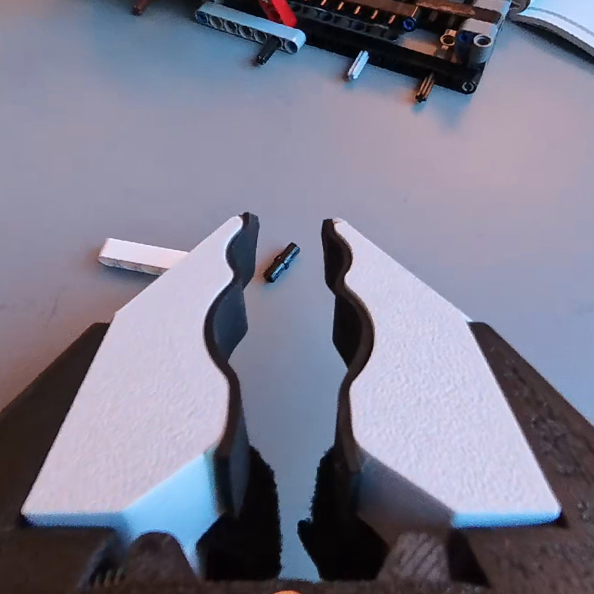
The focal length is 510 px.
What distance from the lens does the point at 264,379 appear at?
16.8 cm

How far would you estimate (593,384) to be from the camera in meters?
0.165

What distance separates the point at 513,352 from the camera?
0.290 ft

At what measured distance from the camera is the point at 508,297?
7.01 inches

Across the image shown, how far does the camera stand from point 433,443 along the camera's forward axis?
7.3cm

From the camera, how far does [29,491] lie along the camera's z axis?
0.067m

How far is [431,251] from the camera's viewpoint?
186 mm
